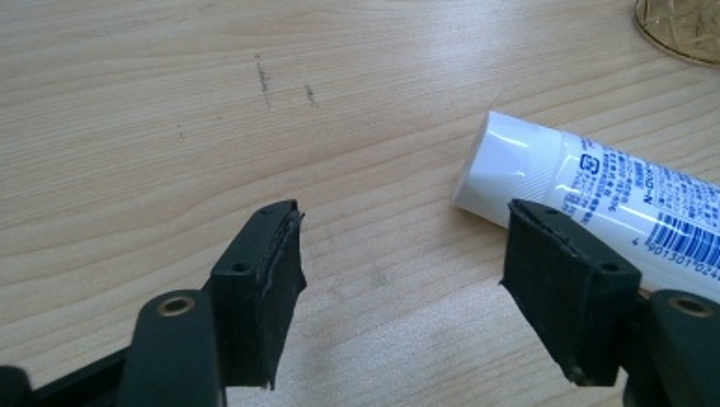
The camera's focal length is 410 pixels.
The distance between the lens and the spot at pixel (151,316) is 6.4 cm.
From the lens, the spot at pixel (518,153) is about 13.0 cm away.
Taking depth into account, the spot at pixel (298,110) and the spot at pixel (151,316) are 14.5 cm apart.
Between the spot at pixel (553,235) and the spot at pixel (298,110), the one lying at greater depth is the spot at pixel (298,110).
